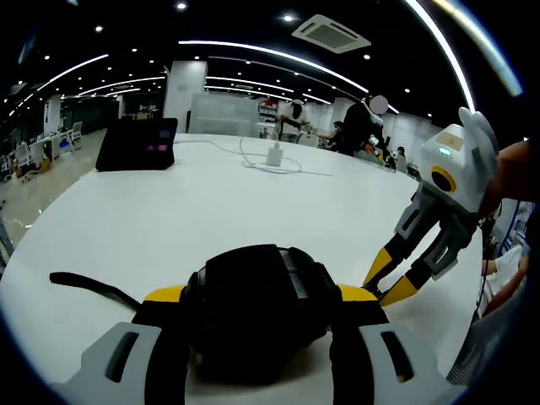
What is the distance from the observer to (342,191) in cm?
46.0

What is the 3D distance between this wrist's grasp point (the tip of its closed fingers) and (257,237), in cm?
11.6

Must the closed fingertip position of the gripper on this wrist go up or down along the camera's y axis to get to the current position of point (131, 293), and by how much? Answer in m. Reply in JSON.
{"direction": "down", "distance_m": 0.022}

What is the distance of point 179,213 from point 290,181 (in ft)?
0.929

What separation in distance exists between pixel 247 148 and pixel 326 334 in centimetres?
71.7

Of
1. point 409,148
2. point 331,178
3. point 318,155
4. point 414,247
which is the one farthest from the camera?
point 409,148

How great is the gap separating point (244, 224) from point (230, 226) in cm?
2.0

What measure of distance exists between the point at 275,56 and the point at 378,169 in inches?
163.32

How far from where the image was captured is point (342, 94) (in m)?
4.970

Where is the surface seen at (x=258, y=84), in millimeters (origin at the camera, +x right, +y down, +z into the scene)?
(-230, -4010, 4938)

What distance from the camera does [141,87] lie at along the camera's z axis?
3284 mm

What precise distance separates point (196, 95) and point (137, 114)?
4.547 meters

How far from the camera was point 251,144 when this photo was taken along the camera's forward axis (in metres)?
0.818

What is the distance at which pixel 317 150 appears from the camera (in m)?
1.090

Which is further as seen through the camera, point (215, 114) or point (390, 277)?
point (215, 114)

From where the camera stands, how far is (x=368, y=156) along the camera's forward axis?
1.303m

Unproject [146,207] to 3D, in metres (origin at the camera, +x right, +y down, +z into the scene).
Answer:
(-0.186, 0.003, 0.234)

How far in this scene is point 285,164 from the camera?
0.575 meters

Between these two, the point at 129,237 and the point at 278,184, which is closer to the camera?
the point at 129,237

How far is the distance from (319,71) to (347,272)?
5331 mm

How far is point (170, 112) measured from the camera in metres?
3.434

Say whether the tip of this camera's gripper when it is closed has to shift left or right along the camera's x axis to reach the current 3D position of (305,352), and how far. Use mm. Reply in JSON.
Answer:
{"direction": "right", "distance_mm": 28}

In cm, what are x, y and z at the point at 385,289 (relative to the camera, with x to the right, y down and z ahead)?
(15.0, 10.5, 16.8)

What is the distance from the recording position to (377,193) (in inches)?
20.47

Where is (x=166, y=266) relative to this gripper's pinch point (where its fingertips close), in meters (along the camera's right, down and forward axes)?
(-0.105, 0.004, 0.041)

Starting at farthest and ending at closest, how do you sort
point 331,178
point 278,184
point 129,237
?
point 331,178
point 278,184
point 129,237
